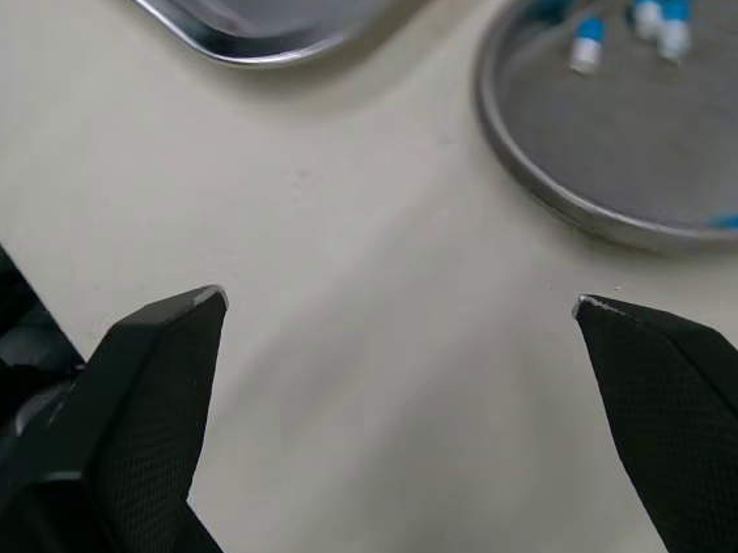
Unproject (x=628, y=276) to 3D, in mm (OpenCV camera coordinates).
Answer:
(75, 0, 147)

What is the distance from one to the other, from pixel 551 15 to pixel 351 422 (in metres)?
0.145

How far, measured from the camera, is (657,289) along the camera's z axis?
144mm

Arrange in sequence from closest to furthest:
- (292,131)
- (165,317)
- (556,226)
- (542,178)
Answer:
(165,317) < (542,178) < (556,226) < (292,131)

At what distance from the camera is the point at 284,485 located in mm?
148

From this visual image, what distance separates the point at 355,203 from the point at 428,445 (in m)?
0.081

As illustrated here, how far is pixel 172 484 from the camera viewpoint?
2.75 inches

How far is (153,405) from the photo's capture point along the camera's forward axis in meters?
0.066

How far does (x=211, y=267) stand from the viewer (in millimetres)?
177

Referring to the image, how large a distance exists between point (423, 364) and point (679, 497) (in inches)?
3.37

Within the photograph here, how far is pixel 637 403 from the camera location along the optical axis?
0.081 m

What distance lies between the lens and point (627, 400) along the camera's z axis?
84mm

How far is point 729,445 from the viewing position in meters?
0.062

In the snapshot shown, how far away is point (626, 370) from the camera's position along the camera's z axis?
8.5 centimetres

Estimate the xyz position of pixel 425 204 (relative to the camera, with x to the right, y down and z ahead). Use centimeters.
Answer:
(1.9, -2.4, 16.9)

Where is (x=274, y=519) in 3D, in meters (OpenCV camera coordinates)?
(-0.027, 0.070, 0.145)

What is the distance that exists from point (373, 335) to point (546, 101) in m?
0.096

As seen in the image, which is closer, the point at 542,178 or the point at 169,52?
the point at 542,178

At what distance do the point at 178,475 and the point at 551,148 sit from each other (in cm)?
14.2

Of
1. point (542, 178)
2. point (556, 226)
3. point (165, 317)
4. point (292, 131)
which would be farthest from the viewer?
point (292, 131)

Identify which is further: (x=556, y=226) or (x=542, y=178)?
(x=556, y=226)

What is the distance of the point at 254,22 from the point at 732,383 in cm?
19.8
